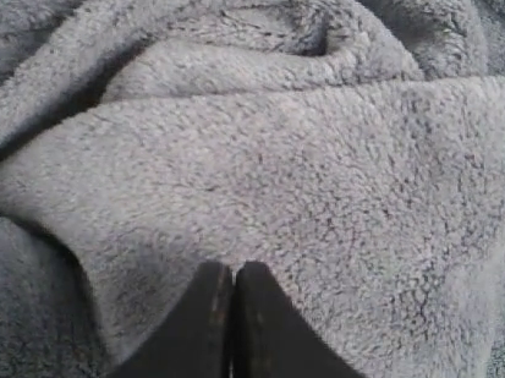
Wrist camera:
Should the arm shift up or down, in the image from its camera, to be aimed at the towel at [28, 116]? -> Shift up.
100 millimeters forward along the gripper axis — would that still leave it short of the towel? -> No
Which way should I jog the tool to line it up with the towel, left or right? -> left
